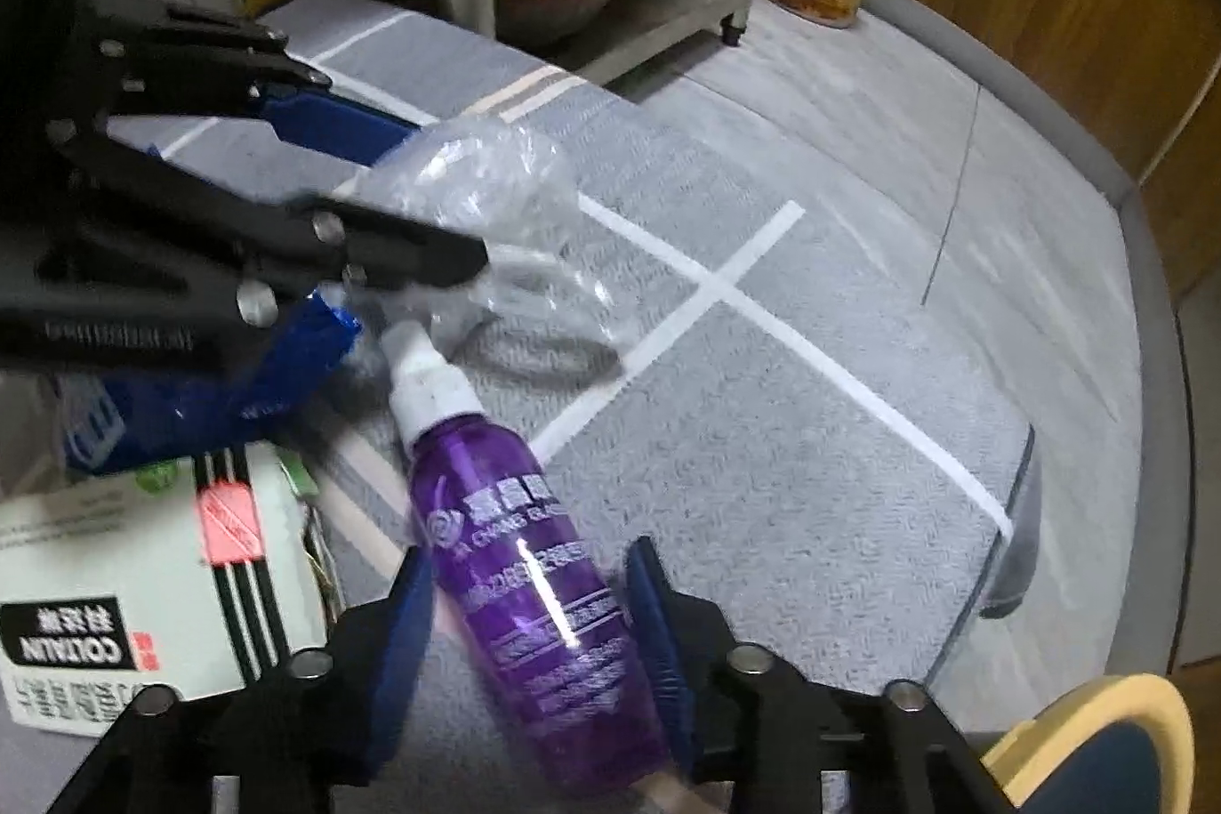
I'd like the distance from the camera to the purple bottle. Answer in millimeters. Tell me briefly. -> Roughly 102 mm from the viewpoint.
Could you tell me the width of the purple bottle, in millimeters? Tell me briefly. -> Around 31 mm, I'd say.
